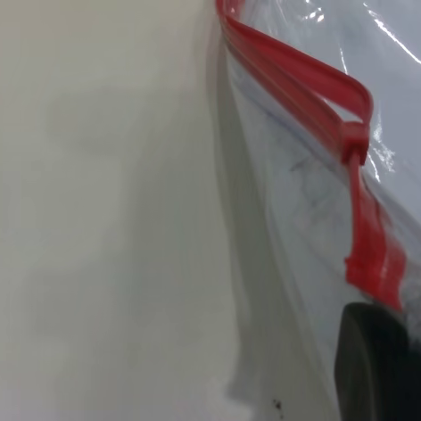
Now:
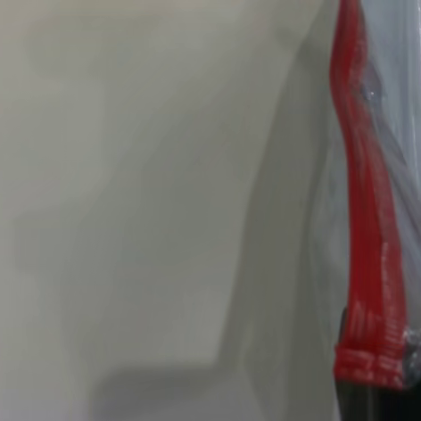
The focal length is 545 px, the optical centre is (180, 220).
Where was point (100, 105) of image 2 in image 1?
[79, 92]
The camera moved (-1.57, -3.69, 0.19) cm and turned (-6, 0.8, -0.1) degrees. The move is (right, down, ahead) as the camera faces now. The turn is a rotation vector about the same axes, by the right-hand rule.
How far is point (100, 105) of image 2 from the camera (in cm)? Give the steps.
Same point in image 1: (79, 92)
Lens distortion: small
With the camera's turn undone = (79, 92) rotated by (6, -0.8, 0.1) degrees = (68, 29)
Shift in y = 29 - 105 = -76 px
Pixels from centre = 29 - 220 = -191 px
Depth = (focal length · move down - pixels from centre · move ahead) / shift = (545 · (-3.69) - (-191) · 0.19) / (-76) = (-2011.05 - (-36.29)) / (-76) = -1974.76 / (-76) = 26.0 cm
